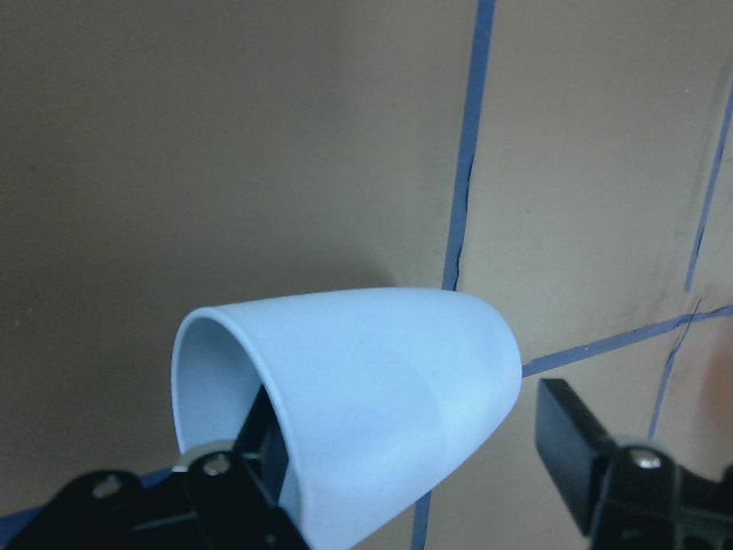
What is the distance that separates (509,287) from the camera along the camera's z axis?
0.872 ft

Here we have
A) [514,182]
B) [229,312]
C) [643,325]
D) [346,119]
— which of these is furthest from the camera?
[643,325]

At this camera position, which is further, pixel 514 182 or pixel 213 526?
pixel 514 182

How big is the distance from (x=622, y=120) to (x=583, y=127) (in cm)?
3.5

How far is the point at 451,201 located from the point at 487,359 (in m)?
0.084

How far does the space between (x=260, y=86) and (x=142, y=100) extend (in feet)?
0.119

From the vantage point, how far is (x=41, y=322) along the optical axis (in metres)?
0.148

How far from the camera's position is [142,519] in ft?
0.299

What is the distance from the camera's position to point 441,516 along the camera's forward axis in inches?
10.89

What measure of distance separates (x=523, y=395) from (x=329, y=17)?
21.5cm

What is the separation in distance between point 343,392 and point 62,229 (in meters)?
0.089

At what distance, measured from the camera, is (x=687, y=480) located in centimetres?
10.2

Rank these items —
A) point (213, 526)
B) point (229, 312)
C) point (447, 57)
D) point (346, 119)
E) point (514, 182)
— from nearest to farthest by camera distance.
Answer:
point (213, 526), point (229, 312), point (346, 119), point (447, 57), point (514, 182)

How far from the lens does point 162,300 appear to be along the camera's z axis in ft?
0.545

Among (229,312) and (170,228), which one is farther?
(170,228)

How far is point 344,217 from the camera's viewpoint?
0.651ft

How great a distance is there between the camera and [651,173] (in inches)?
12.51

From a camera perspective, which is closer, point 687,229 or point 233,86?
point 233,86

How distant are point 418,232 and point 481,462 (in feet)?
0.460

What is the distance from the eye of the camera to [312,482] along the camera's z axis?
0.370 feet

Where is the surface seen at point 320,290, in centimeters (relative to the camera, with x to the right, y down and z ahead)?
(-1.9, 0.5, 20.0)

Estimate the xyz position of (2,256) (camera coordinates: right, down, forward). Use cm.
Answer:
(-9.6, -0.6, 13.9)

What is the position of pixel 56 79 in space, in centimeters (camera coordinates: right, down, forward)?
(-8.0, -5.1, 13.6)
